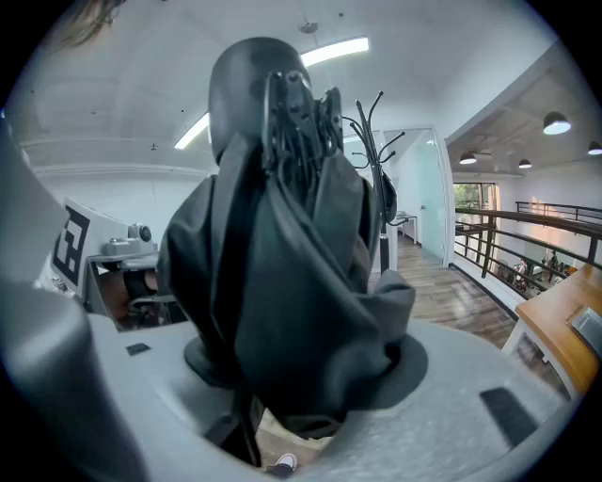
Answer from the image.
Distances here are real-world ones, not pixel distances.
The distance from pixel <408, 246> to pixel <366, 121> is 3.62 metres.
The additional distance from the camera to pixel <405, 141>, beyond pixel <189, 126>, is 0.46 metres.
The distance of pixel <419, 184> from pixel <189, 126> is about 4.43 metres.
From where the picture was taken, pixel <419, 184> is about 2.38 metres away.
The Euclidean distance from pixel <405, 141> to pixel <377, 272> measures 2.52 metres.
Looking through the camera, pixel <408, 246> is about 3.17 metres away.
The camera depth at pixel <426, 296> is 1.36 metres.
